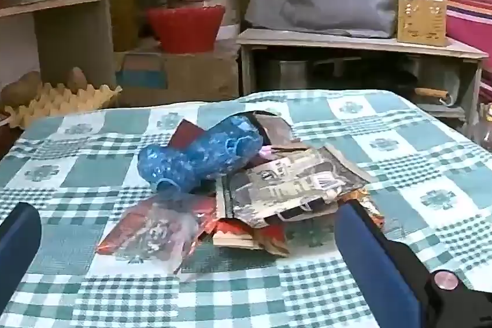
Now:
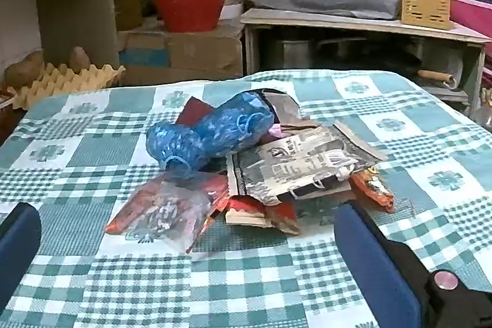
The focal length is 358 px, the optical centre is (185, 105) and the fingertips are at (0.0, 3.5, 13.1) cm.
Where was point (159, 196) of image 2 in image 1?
[149, 218]
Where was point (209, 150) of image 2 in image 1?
[199, 172]
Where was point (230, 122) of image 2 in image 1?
[218, 146]
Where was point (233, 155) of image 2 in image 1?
[223, 177]
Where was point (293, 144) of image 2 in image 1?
[283, 167]
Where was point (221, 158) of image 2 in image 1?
[211, 180]
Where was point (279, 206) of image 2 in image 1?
[267, 228]
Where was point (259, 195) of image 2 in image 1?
[246, 217]
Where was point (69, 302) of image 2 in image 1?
[58, 319]
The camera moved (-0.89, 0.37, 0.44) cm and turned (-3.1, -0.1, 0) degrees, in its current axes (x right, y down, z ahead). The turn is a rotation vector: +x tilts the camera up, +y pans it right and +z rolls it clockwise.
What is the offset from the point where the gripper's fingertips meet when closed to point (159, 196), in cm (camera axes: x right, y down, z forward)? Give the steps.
Same point in image 1: (149, 218)
Lens distortion: small
Corrected for the turn = (149, 218) rotated by (3.1, 0.1, 0) degrees = (150, 197)
Disparity in x = 150 − 159 = -9 px, too small to triangulate
Depth by eye ≈ 33.5 cm
Right of the camera ≈ -2.5 cm
Down from the camera ≈ 8.8 cm
From the fingertips = (right, down, depth) − fingertips = (-2.5, 8.8, 33.5) − (0.0, 3.5, 13.1) = (-2.5, 5.3, 20.4) cm
Would closing now pinch that exact spot? no
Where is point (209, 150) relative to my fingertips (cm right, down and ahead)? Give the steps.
Same point in image 1: (199, 172)
Lens distortion: small
Corrected for the turn = (199, 172) rotated by (3.1, 0.1, 0) degrees = (200, 152)
Disparity in x = 200 − 209 = -9 px, too small to triangulate
Depth by eye ≈ 31.9 cm
Right of the camera = (x − centre x) × depth / focal length = (209 − 185) × 31.9 / 358 = 2.1 cm
Down from the camera = (y − centre y) × depth / focal length = (150 − 105) × 31.9 / 358 = 4.0 cm
From the fingertips = (right, down, depth) − fingertips = (2.1, 4.0, 31.9) − (0.0, 3.5, 13.1) = (2.1, 0.5, 18.8) cm
Would closing now pinch that exact spot? no
